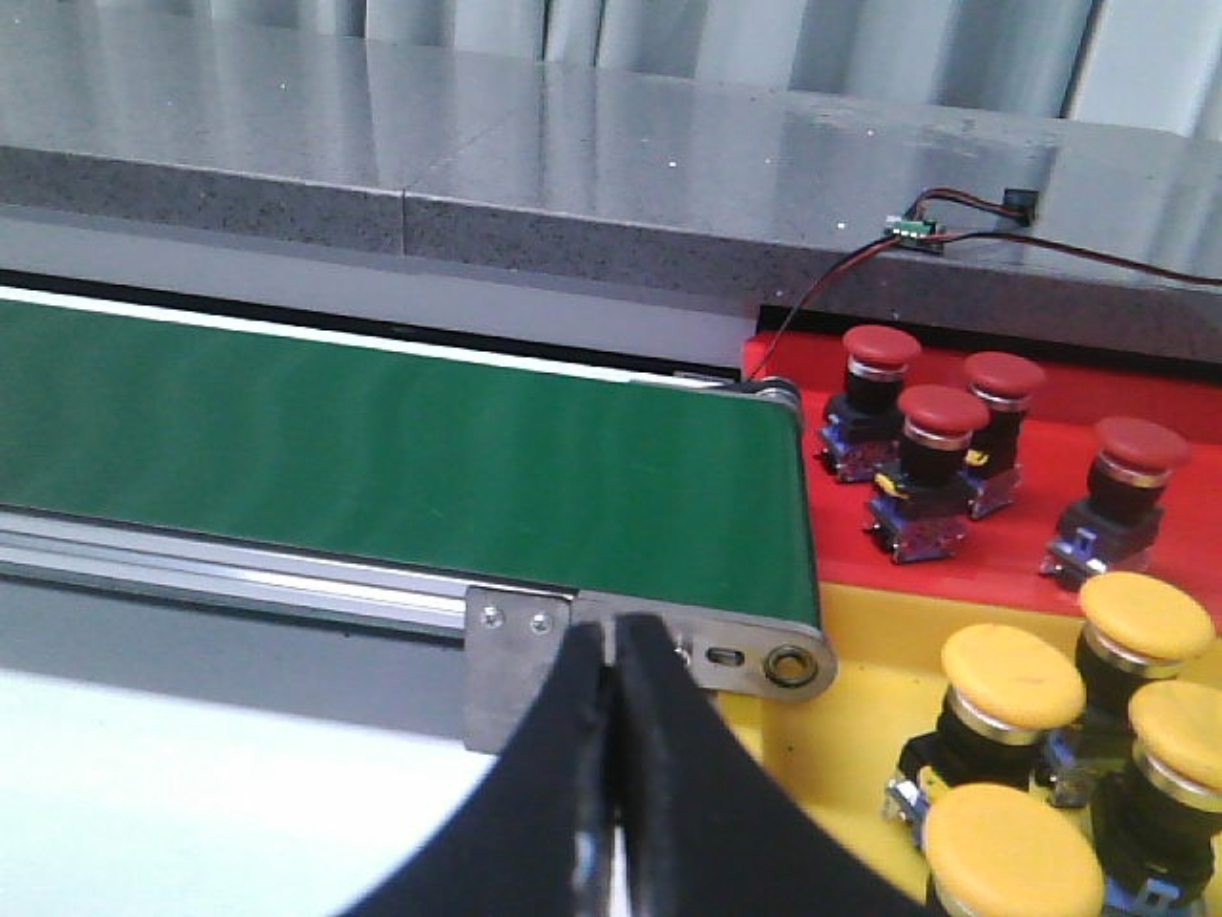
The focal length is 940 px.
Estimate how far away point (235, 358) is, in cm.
40.8
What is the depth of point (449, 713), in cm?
33.6
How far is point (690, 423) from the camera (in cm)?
39.4
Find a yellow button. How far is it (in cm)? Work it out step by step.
Pixel: (1003, 851)
Edge pixels: (925, 850), (1091, 850)
Apparent span = 1091 - 925 = 166 px
True span ≈ 3.7 cm
Depth = focal length · true span / apparent span = 940 · 3.7 / 166 = 21.0 cm
